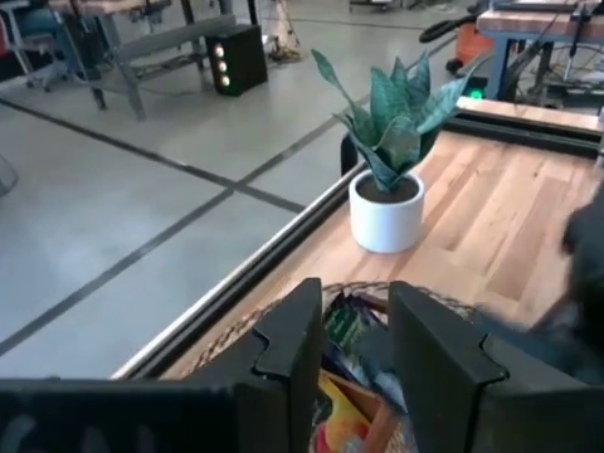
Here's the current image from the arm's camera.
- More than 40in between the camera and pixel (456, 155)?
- No.
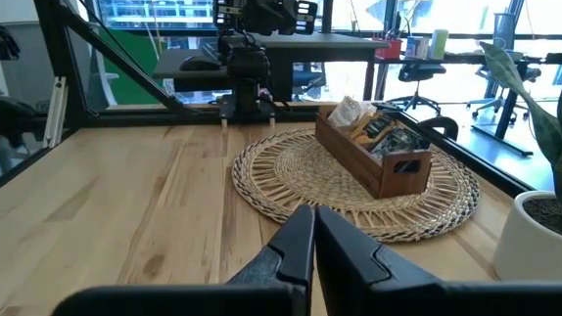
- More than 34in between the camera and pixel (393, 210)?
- No.
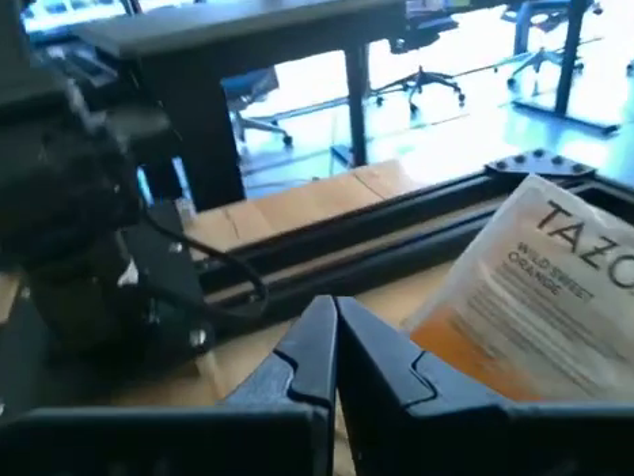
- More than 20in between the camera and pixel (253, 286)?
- No.
